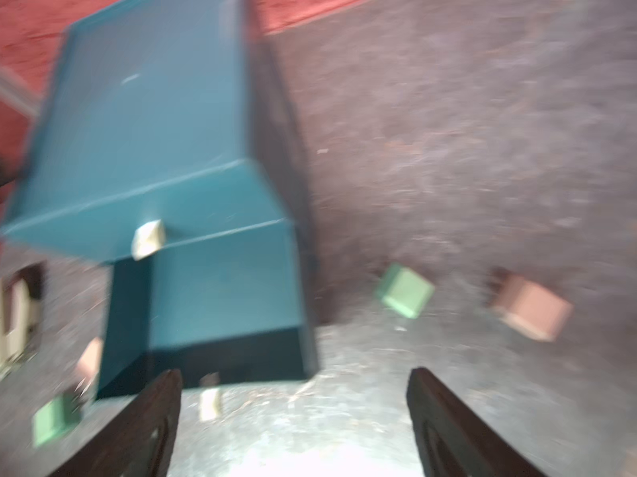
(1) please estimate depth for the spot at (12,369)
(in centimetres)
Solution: About 37.1cm
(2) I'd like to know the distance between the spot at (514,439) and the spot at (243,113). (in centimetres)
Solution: About 34.2cm
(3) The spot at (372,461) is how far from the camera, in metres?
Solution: About 0.274m
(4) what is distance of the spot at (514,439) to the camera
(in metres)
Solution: About 0.265m
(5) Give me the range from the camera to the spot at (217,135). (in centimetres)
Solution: About 14.9cm
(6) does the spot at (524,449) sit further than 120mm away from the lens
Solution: Yep
